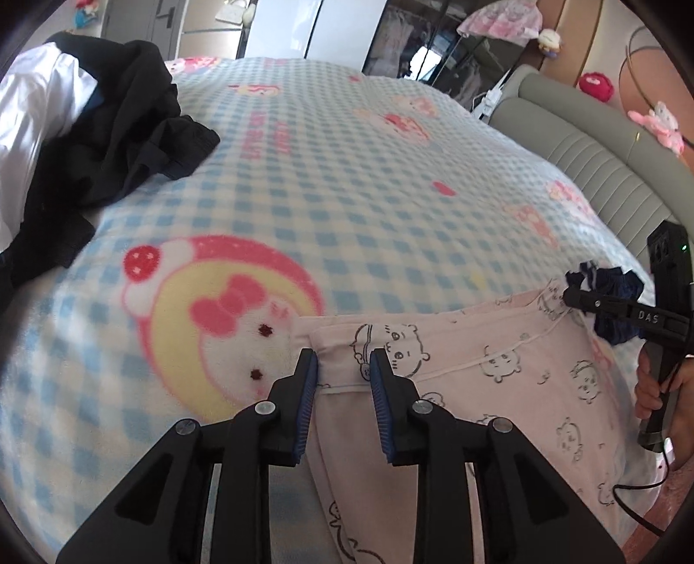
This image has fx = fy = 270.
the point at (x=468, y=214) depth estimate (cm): 30
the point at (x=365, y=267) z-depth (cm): 18
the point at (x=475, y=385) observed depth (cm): 13
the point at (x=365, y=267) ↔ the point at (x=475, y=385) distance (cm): 11
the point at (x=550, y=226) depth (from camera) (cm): 42
